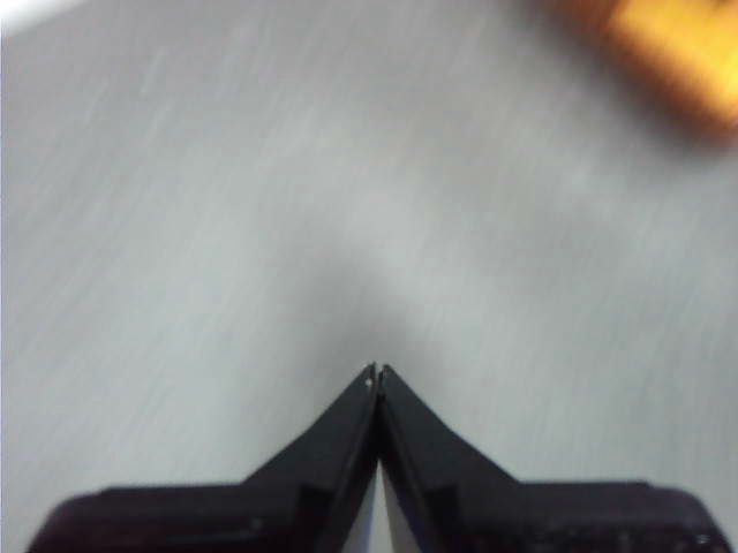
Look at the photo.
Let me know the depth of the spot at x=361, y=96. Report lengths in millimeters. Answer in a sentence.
The camera's distance to the spot at x=361, y=96 comes out to 502 millimeters.
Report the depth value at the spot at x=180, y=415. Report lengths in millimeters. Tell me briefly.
The depth of the spot at x=180, y=415 is 365 millimeters.
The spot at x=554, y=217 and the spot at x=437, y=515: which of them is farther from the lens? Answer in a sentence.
Of the spot at x=554, y=217 and the spot at x=437, y=515, the more remote from the camera is the spot at x=554, y=217.
